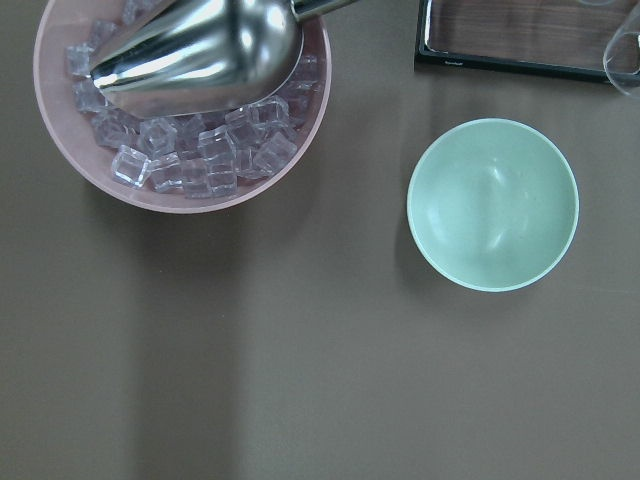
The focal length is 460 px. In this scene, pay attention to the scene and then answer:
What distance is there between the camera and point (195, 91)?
322mm

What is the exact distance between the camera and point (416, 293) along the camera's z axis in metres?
0.413

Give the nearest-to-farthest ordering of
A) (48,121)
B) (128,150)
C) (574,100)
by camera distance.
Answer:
(48,121) < (128,150) < (574,100)

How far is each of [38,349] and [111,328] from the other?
0.064 m

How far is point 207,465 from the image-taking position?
1.314ft

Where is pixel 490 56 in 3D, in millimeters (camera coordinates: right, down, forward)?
(152, -164, 415)

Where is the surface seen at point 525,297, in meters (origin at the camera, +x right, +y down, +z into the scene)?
(0.184, 0.053, 0.417)

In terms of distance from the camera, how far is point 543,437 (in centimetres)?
41.4

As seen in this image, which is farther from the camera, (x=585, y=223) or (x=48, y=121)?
(x=585, y=223)

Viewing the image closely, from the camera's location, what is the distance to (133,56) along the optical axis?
0.313 meters

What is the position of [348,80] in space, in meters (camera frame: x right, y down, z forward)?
(0.024, -0.142, 0.415)

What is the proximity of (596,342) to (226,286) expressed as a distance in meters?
0.337

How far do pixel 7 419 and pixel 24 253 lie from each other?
143mm

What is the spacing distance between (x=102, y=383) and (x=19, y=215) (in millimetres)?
162

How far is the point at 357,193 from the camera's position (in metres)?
0.413

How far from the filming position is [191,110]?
13.17 inches

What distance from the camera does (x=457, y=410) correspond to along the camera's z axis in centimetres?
41.1

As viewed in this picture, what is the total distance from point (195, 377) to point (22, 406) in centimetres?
14.9

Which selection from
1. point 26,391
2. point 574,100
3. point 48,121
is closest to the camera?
point 48,121

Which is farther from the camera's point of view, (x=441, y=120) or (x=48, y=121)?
(x=441, y=120)

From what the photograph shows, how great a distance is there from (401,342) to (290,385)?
0.344 ft

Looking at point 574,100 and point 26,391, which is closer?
point 26,391

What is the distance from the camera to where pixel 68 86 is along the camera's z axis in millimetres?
336
